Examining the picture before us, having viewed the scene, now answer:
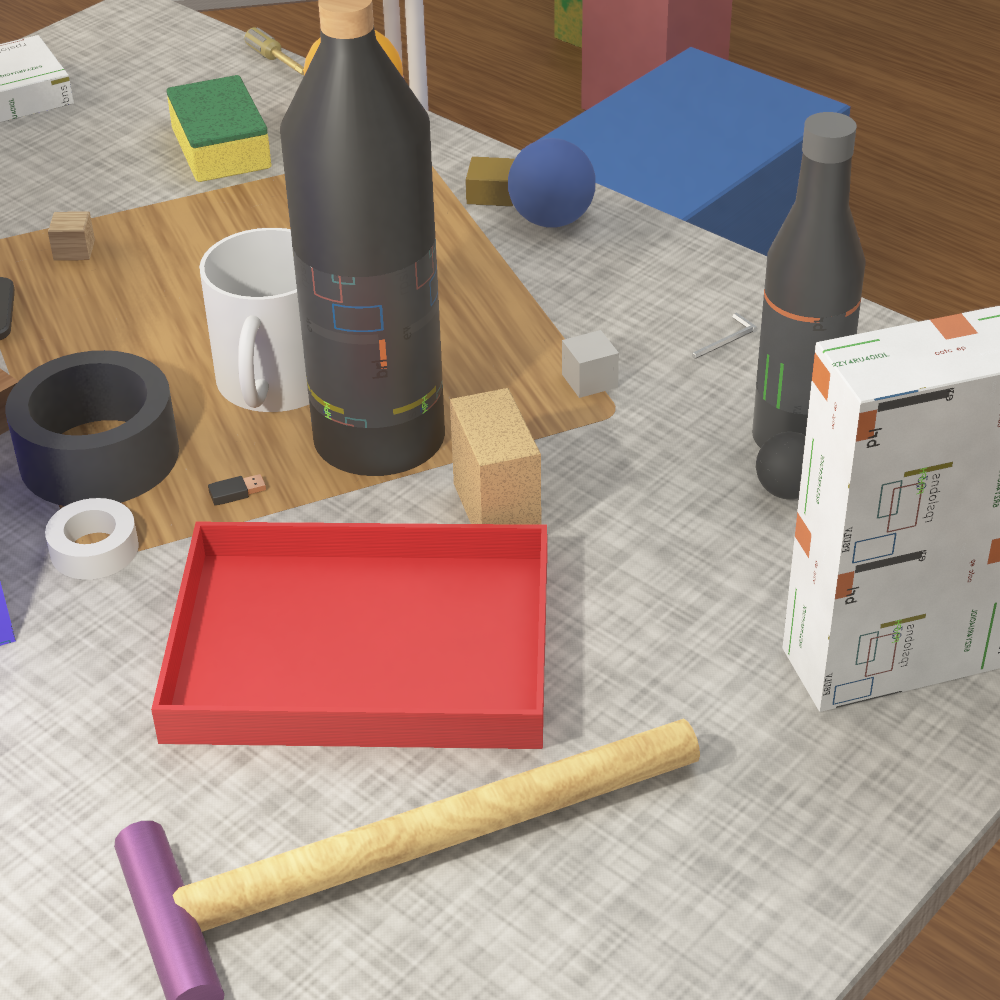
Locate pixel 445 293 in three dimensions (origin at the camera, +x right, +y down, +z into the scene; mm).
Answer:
(-40, -151, 1388)

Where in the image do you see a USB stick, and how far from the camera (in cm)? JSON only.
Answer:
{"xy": [235, 489], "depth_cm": 121.4}

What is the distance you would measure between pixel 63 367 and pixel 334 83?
0.301 m

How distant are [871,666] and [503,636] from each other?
21.3cm

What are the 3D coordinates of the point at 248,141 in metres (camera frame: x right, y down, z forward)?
(-0.199, -0.284, 1.503)

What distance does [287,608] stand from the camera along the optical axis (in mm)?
1136

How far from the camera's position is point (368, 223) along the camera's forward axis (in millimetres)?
1107

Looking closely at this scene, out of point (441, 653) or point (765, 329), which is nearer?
point (441, 653)

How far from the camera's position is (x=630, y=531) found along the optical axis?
1.187 m

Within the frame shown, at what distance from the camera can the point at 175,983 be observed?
911 millimetres

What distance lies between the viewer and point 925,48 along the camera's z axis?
142.73 inches

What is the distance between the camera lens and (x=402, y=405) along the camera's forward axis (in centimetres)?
120.0

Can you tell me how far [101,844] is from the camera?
100.7cm

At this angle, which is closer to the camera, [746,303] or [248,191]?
[746,303]

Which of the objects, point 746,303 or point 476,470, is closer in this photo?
point 476,470

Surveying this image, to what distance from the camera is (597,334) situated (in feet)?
4.253

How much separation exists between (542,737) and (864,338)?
27.9 centimetres

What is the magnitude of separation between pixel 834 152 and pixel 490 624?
34.1 centimetres
